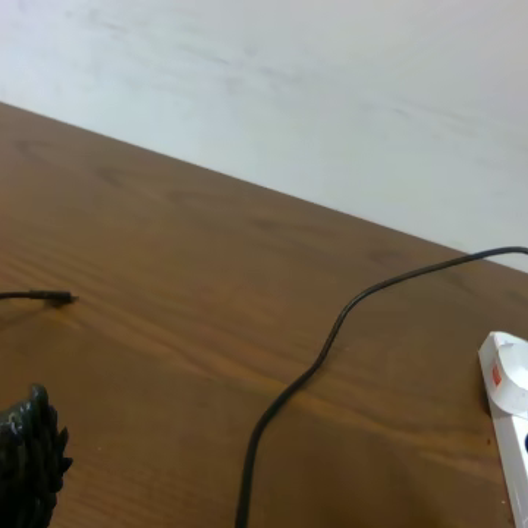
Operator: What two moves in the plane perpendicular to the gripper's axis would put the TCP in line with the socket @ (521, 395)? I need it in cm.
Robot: right 16.0, then down 14.7
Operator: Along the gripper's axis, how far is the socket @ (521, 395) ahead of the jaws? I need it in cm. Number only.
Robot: 18.6
